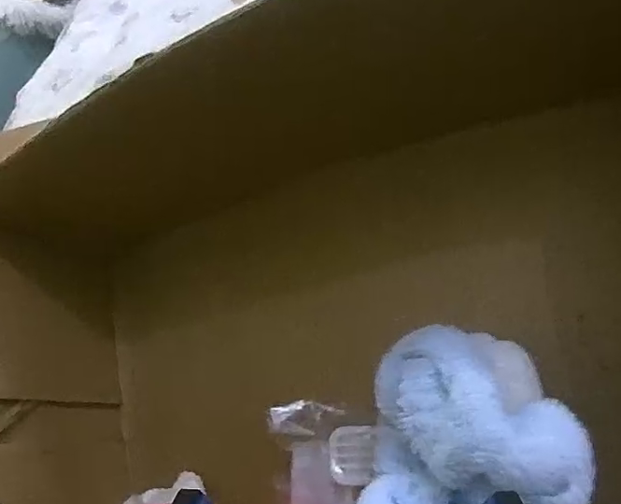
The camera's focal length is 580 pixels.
The spot at pixel (525, 493) lies at roughly 12.0 cm from the camera.
Straight-line distance, the spot at pixel (408, 246) to the spot at pixel (557, 182): 6.3 cm.
The spot at pixel (177, 225) sits deeper in the scene than the spot at pixel (557, 182), by 7.6 cm.
